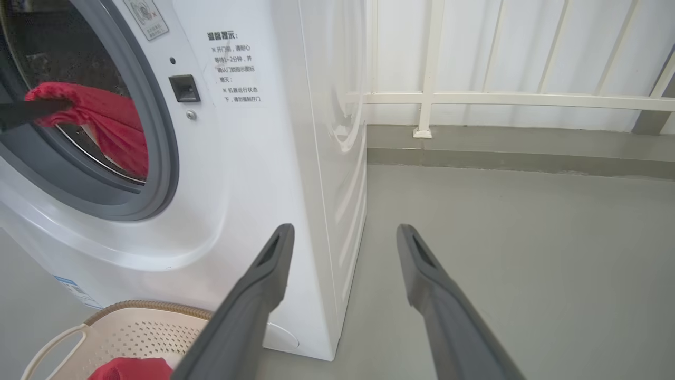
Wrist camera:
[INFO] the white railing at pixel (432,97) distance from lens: 104.4 cm
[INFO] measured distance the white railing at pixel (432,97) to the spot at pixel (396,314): 88.1 cm
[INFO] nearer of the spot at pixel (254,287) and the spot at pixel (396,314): the spot at pixel (254,287)
